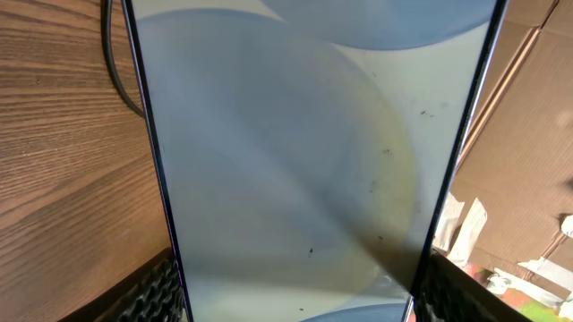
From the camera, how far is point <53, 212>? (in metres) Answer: 0.229m.
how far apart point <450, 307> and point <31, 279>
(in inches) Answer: roughly 11.9in
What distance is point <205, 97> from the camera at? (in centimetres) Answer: About 7.1cm.
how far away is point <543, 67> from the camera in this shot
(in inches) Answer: Depth: 25.5in.
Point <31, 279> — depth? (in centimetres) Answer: Depth: 23.5cm.
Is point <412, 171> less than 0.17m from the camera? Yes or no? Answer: Yes.
